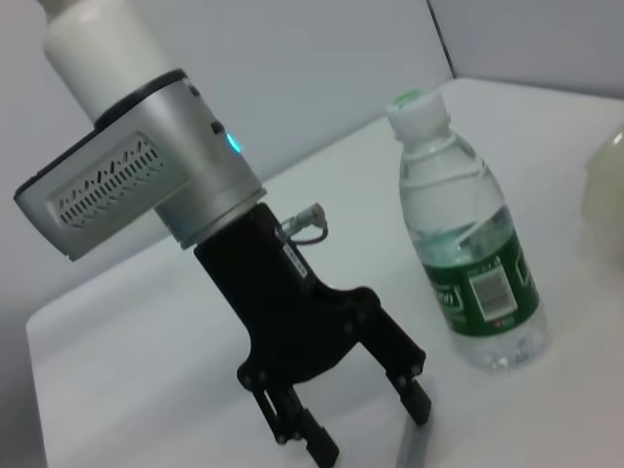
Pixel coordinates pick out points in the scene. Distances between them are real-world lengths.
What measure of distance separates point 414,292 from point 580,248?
125 millimetres

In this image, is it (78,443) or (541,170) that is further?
(541,170)

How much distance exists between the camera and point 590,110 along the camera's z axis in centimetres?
77.5

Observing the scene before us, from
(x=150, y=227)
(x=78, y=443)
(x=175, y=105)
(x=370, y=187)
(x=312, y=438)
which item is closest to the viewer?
(x=175, y=105)

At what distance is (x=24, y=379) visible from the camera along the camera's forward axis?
3.066ft

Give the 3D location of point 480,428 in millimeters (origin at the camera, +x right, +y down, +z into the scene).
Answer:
(96, 111, 465)

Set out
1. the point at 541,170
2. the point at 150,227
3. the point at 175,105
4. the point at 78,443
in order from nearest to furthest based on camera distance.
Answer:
the point at 175,105, the point at 78,443, the point at 541,170, the point at 150,227

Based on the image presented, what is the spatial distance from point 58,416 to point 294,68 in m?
0.482

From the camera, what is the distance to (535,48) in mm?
850

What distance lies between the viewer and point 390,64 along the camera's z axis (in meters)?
0.990

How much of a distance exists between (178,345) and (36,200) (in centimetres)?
30.8

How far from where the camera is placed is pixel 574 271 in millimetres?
560

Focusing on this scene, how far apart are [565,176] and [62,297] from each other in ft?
1.816

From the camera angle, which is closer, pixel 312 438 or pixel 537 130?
pixel 312 438

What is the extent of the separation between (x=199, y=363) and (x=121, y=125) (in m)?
0.305

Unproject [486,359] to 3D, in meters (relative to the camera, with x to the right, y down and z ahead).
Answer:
(0.107, 0.077, 0.498)

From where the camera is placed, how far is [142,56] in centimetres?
41.0

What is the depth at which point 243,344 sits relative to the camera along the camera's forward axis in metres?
0.654

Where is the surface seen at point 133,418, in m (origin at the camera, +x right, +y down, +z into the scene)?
(-0.137, 0.141, 0.624)

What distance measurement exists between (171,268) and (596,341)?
0.482 metres

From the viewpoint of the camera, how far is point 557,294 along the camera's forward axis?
1.785 feet

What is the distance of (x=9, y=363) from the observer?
0.924m

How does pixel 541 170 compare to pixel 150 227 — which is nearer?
pixel 541 170
